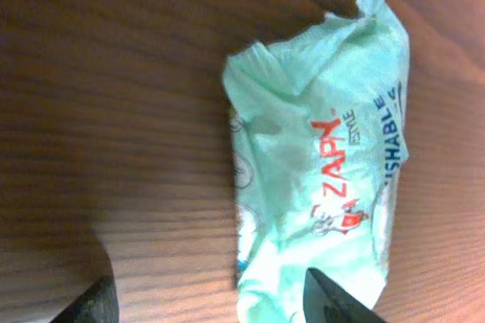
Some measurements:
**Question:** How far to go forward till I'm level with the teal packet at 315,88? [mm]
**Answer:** 36 mm

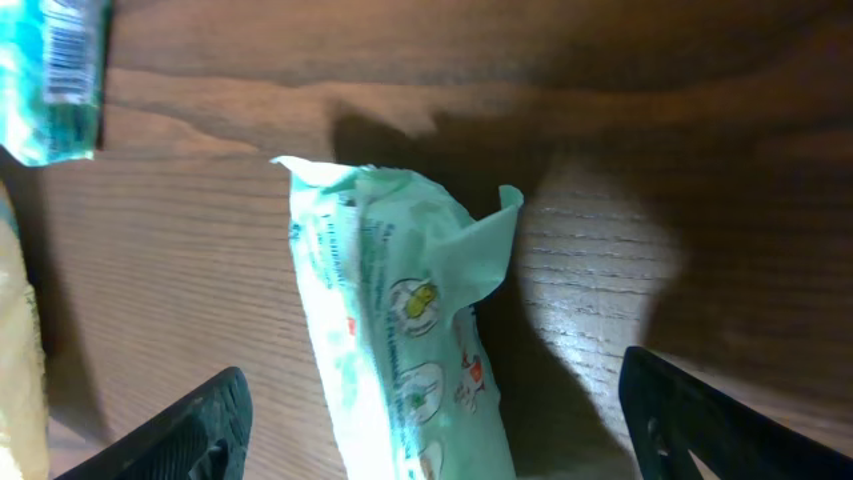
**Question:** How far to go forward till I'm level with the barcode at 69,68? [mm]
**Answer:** 100 mm

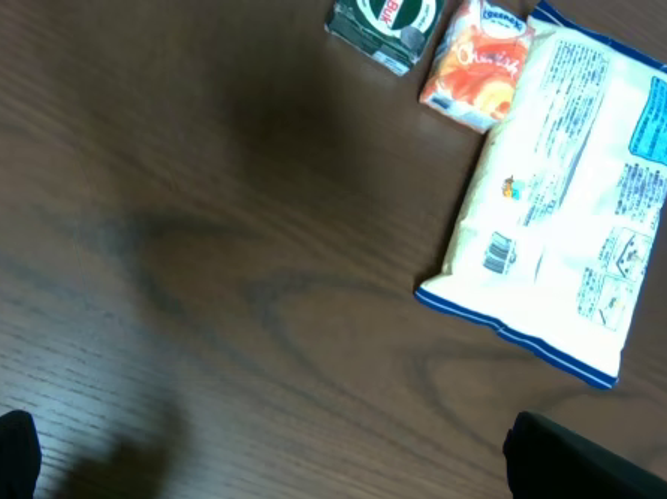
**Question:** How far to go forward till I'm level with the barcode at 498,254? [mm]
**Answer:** 199 mm

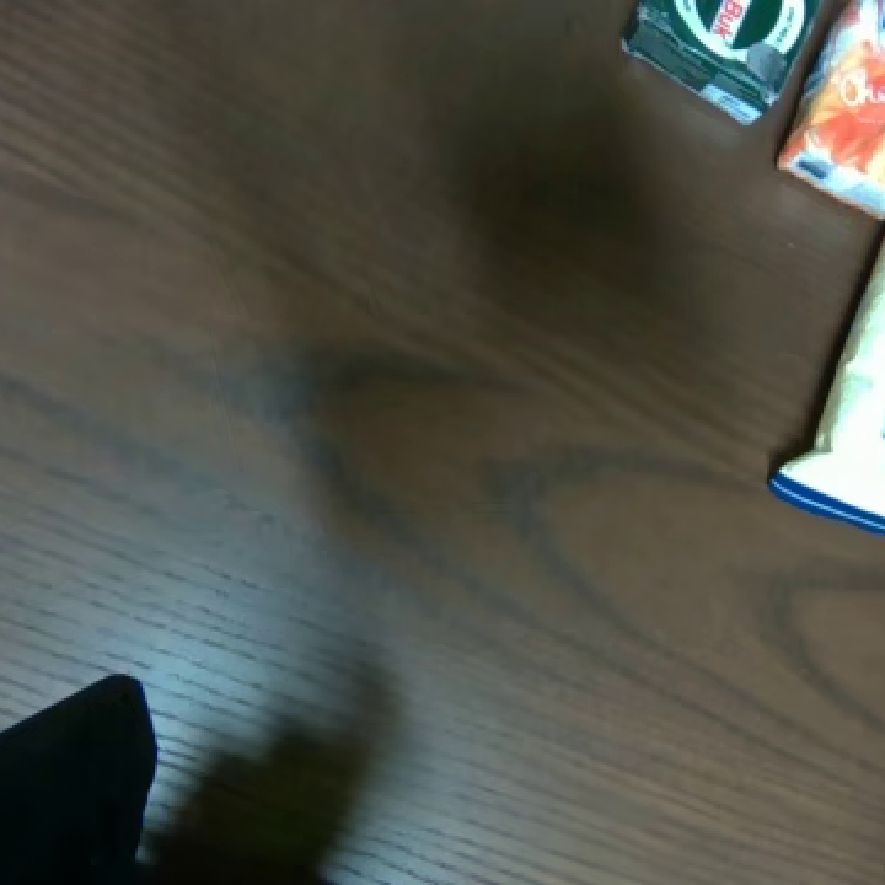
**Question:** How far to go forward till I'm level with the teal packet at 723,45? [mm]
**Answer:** 255 mm

